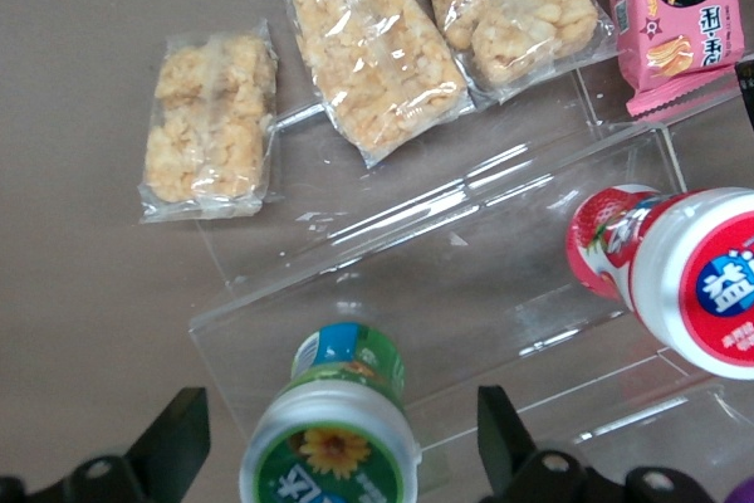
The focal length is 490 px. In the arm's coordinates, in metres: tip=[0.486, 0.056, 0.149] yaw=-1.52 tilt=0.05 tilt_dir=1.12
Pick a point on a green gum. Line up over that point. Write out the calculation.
Green gum: pixel (334, 440)
Where the gripper would land: (347, 393)
Gap right in the picture: about -0.002 m
Gap up in the picture: about -0.009 m
Picture right, in the arm's axes = (cos(yaw), sin(yaw)) = (cos(-1.52), sin(-1.52)) = (0.051, -0.999)
Picture up, in the arm's axes = (-sin(yaw), cos(yaw)) = (0.999, 0.051)
Move = gap right * picture right + gap up * picture up = -0.002 * (0.051, -0.999) + (-0.009) * (0.999, 0.051) = (-0.009, 0.002) m
Target = tip + move = (0.486, 0.056) + (-0.009, 0.002) = (0.477, 0.058) m
Distance to move = sqrt((-0.009)^2 + 0.002^2) = 0.009 m
Lined up before the move (within 0.02 m)? 0.009 < 0.02, so yes
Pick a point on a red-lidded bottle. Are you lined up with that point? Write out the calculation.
Red-lidded bottle: pixel (699, 277)
Where the gripper would land: (347, 393)
Gap right in the picture: about 0.102 m
Gap up in the picture: about 0.038 m
Picture right, in the arm's axes = (cos(yaw), sin(yaw)) = (cos(-1.52), sin(-1.52)) = (0.051, -0.999)
Picture up, in the arm's axes = (-sin(yaw), cos(yaw)) = (0.999, 0.051)
Move = gap right * picture right + gap up * picture up = 0.102 * (0.051, -0.999) + 0.038 * (0.999, 0.051) = (0.043, -0.100) m
Target = tip + move = (0.486, 0.056) + (0.043, -0.100) = (0.529, -0.044) m
Distance to move = sqrt(0.043^2 + (-0.100)^2) = 0.109 m
Lined up (within 0.02 m)? 0.109 >= 0.02, so no
